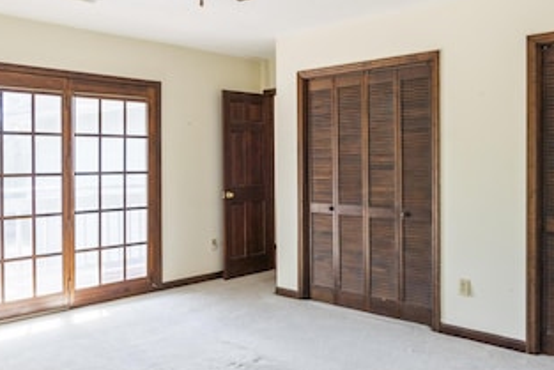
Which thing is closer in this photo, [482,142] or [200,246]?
[482,142]

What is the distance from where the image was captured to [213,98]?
603cm

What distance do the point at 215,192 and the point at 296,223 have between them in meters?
1.25

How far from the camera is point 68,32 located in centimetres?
482

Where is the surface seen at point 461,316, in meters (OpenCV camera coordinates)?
(1.39, 0.99, 4.17)

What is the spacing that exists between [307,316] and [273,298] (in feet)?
2.18

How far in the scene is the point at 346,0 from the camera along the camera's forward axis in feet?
13.7

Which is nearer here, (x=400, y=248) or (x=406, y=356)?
(x=406, y=356)

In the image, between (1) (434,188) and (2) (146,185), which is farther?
(2) (146,185)

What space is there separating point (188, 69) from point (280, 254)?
219cm

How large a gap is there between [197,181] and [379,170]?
2.16m

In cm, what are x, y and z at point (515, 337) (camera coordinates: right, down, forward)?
(168, 107, 390)

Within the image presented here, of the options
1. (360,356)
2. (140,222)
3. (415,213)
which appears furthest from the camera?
(140,222)

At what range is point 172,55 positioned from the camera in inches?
222

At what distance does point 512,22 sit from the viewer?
3864 millimetres

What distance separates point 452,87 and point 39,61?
3.44 meters

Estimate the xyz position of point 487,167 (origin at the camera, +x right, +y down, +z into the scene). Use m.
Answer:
(1.53, -0.13, 4.01)

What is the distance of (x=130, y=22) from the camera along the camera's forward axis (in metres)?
4.69

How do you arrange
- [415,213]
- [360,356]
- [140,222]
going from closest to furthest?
[360,356]
[415,213]
[140,222]

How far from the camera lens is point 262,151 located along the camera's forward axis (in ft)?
21.2

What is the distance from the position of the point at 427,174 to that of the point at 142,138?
110 inches

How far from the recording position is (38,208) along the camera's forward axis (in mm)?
4623

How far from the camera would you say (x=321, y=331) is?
424 cm
